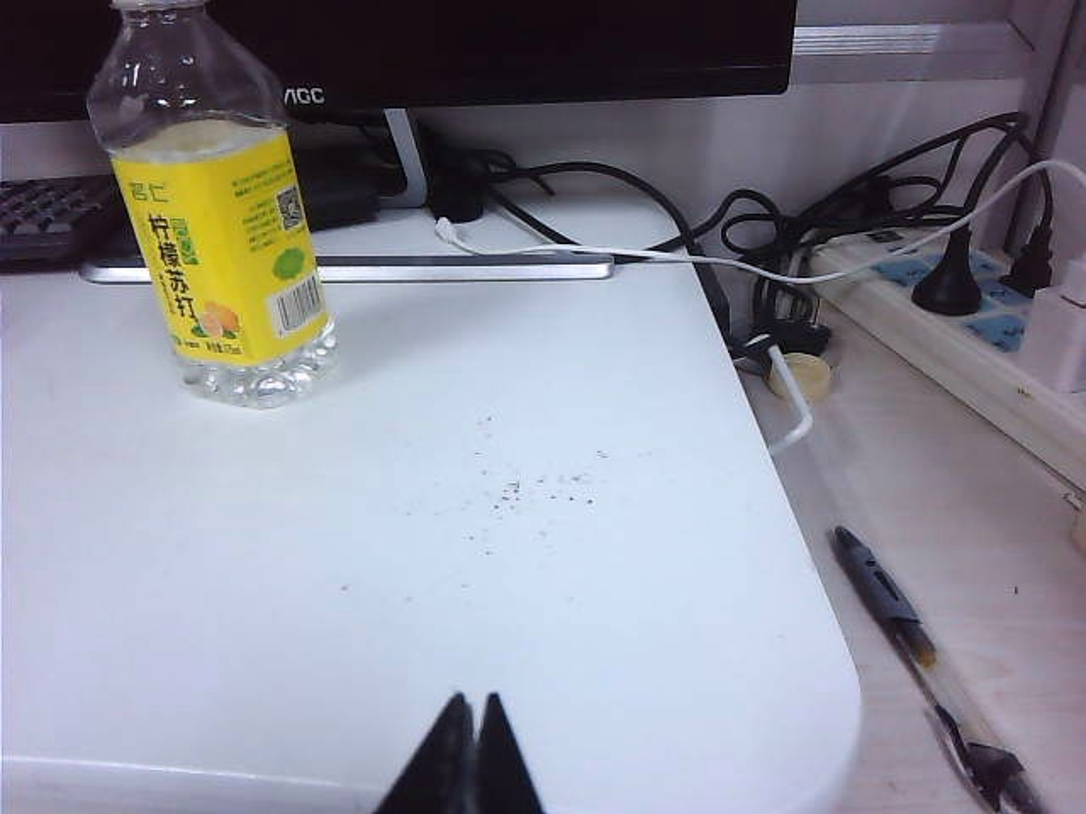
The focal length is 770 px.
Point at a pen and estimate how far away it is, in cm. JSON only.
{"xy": [900, 619], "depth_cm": 28.5}
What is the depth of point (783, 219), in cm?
54.9
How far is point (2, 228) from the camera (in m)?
0.454
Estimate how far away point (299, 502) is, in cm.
27.7
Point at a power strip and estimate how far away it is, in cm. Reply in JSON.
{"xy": [968, 324], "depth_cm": 42.3}
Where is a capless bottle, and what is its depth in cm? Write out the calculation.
Position in the image: (214, 204)
Endpoints: (133, 225), (294, 166)
Size in pixels = sqrt((294 - 133)^2 + (225 - 166)^2) = 171 px
Real size: about 6.2 cm
Distance = focal length * real size / size in pixels = 770 * 6.2 / 171 = 27.9 cm
